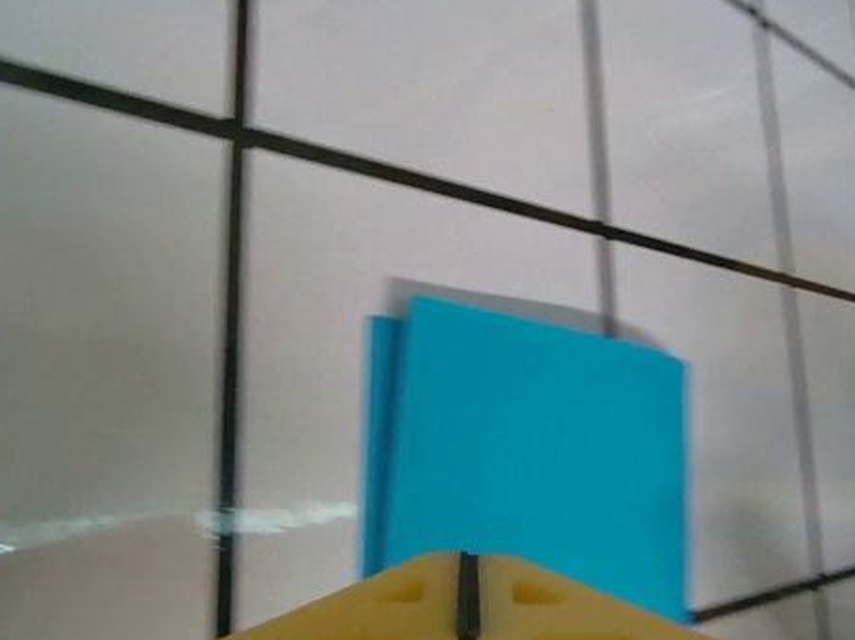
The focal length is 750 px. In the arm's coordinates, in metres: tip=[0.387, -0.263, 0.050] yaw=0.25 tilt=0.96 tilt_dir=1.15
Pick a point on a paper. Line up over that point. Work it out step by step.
Paper: pixel (539, 455)
Going straight down, the gripper lands at: (297, 565)
Gap right in the image ≈ 0.058 m
Gap up in the image ≈ 0.020 m
Image right, in the arm's axes = (cos(yaw), sin(yaw)) = (cos(0.25), sin(0.25)) = (0.969, 0.247)
Image up, in the arm's axes = (-sin(yaw), cos(yaw)) = (-0.247, 0.969)
Move = gap right * image right + gap up * image up = 0.058 * (0.969, 0.247) + 0.020 * (-0.247, 0.969) = (0.051, 0.034) m
New position = tip + move = (0.387, -0.263) + (0.051, 0.034) = (0.438, -0.229) m
Length of the move = sqrt(0.051^2 + 0.034^2) = 0.061 m
Lined up before moving (within 0.02 m)? 0.061 >= 0.02, so no
